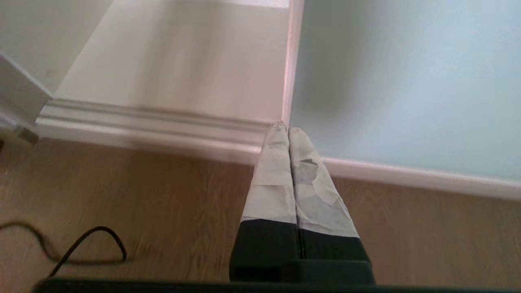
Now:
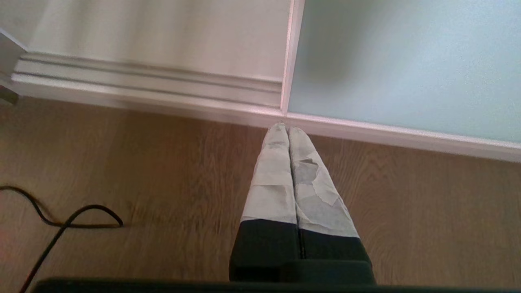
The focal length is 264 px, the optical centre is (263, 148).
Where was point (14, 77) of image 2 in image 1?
[37, 120]
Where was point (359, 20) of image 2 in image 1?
[343, 72]
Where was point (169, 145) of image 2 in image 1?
[174, 183]
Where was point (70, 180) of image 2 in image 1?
[78, 216]
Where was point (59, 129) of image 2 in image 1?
[72, 167]
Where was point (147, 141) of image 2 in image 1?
[154, 178]
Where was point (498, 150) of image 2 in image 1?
[486, 187]
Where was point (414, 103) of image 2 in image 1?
[400, 142]
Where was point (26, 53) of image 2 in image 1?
[51, 99]
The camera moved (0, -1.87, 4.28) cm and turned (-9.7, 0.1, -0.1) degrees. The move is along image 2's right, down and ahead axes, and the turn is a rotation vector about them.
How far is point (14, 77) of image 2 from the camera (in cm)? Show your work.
Same point in image 1: (37, 120)
Lens distortion: too large to triangulate
Estimated depth ~ 65.0 cm
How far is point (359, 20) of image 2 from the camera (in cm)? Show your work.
Same point in image 1: (343, 72)
Lens distortion: small
With the camera's turn undone = (343, 72) rotated by (9.7, -0.1, 0.1) degrees = (348, 21)
Shift in x = 348 - 359 = -11 px
Pixels from centre = 348 - 263 = 85 px
Depth = (focal length * move right - pixels from centre * move ahead) / shift = (264 * 0 - 85 * 4.28) / (-11) = (0 - 363.8) / (-11) = -363.8 / (-11) = 33.1 cm
